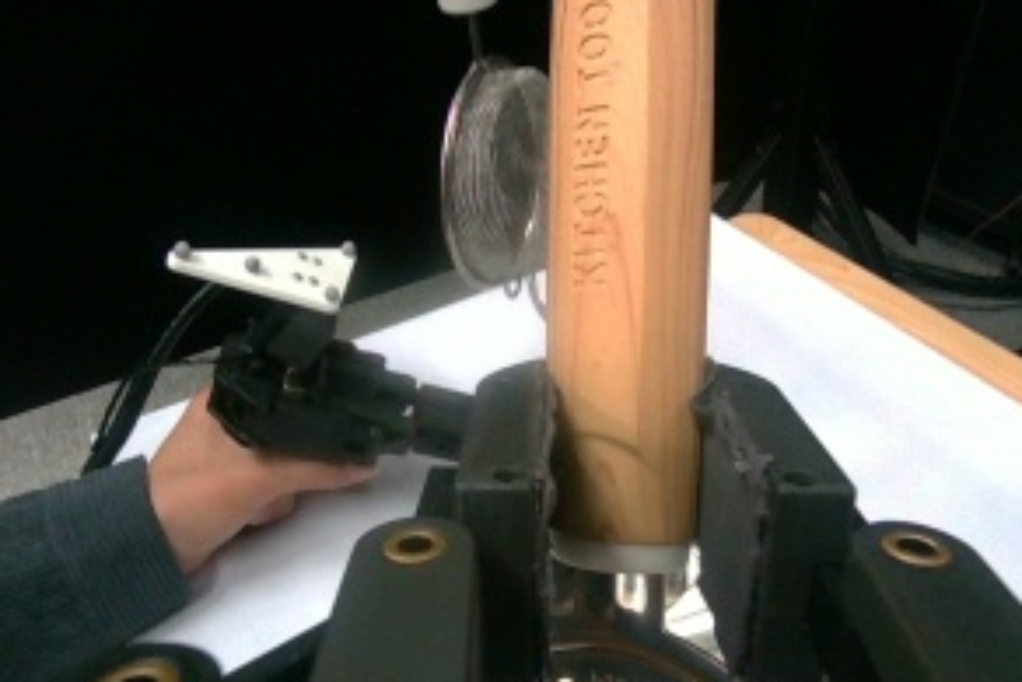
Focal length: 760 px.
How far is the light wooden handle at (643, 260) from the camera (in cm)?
9.9
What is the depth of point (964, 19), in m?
1.249
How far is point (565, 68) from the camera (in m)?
0.101
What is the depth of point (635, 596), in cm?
9.4
